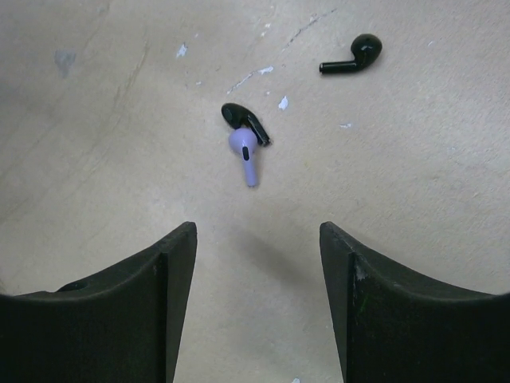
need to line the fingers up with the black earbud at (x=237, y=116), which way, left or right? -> left
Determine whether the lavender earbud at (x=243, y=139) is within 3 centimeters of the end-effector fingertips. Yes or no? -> no
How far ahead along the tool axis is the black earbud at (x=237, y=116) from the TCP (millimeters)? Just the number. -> 63
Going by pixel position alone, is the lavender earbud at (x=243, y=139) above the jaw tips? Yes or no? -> yes
